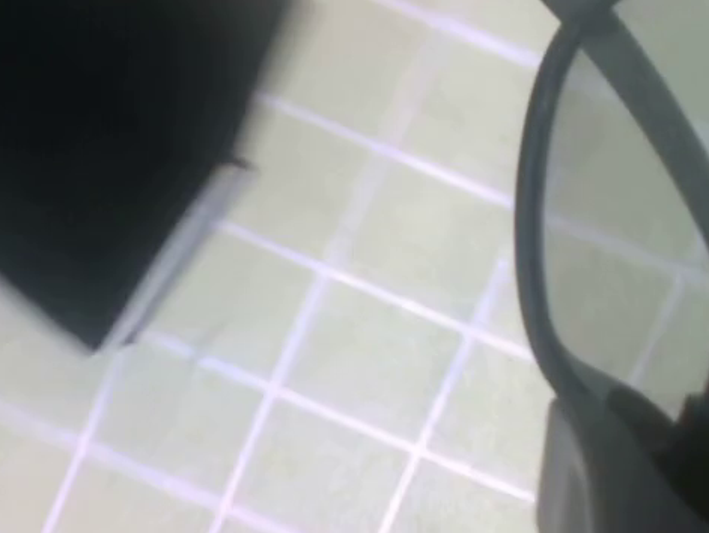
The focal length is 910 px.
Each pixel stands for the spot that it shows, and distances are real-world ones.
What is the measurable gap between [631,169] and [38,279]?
0.173 metres

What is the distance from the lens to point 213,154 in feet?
0.845

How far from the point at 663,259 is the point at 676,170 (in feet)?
0.085

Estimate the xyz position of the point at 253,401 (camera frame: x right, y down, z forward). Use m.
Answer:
(-0.031, 0.041, 0.277)

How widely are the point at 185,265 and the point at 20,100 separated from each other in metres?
0.066

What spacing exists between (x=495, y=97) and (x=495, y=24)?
0.020m

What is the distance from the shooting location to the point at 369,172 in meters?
0.274

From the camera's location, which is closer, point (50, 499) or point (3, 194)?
point (3, 194)

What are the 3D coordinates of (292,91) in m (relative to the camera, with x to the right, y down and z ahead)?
(-0.018, -0.052, 0.274)

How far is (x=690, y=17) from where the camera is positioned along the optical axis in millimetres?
270

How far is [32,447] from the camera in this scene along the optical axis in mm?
278

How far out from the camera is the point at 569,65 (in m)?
0.272

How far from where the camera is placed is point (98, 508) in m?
0.278

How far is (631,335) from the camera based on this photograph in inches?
10.88

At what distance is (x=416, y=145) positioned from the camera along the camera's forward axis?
27.3 cm

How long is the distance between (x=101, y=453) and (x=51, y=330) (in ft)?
0.135

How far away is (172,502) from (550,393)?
120mm

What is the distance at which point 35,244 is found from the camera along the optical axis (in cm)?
24.9

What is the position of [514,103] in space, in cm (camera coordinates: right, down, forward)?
(4.6, -4.7, 27.1)
